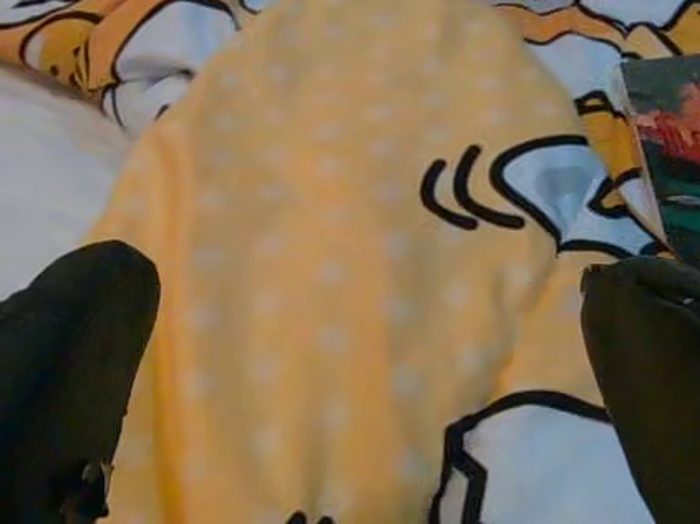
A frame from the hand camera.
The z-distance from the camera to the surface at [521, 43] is 344 mm.
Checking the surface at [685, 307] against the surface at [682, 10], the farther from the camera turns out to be the surface at [682, 10].
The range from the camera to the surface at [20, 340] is 69 mm.
